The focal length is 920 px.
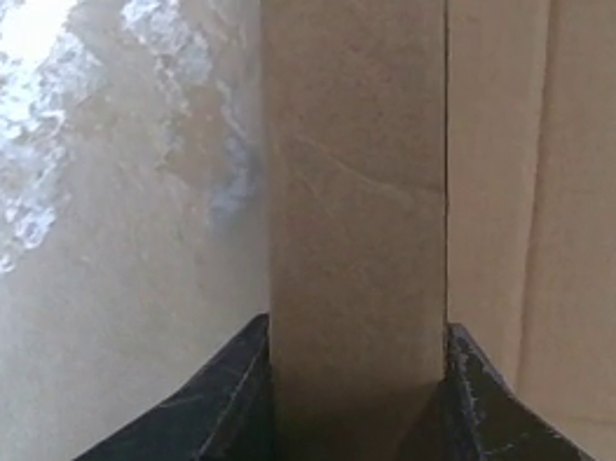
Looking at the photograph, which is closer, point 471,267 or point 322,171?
point 322,171

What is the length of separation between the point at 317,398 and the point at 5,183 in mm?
108

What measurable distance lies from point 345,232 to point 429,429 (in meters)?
0.028

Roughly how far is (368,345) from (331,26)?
0.131 ft

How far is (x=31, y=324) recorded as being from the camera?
206mm

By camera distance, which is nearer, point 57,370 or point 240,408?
point 240,408

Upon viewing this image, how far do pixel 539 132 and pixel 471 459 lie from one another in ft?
0.360

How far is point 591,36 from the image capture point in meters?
0.176

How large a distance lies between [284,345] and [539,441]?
3.9 centimetres

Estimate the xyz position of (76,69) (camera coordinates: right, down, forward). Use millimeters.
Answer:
(-49, -34, 198)

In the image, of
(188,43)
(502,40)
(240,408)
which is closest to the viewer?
(240,408)

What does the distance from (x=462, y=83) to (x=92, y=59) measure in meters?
0.079

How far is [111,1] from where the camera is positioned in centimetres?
19.7

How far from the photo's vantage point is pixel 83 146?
20.1cm

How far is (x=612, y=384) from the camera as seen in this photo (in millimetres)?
194

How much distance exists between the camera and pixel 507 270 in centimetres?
19.3

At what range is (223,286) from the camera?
0.691 ft

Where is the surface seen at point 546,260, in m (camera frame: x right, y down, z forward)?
(0.051, 0.006, 0.191)

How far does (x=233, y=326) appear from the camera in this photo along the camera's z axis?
0.212 metres

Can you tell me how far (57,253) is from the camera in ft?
0.669

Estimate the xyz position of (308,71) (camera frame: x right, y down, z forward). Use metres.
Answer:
(0.000, -0.019, 0.109)

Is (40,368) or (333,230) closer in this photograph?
(333,230)

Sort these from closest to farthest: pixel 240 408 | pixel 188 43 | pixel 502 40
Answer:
pixel 240 408
pixel 502 40
pixel 188 43
